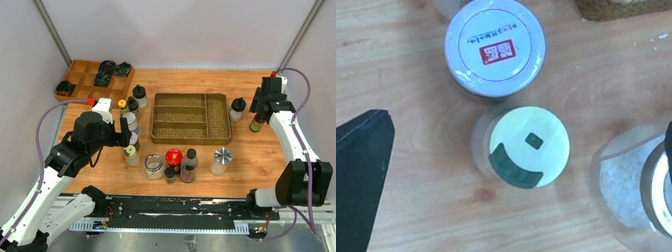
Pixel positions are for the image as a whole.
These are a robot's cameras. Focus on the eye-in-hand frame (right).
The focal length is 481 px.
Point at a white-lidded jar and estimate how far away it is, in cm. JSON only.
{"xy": [493, 45], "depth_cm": 28.9}
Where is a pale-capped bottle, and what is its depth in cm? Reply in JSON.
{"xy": [527, 148], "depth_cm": 27.3}
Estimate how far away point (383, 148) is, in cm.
14.3
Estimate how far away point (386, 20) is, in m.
0.38
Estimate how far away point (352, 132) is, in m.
0.12
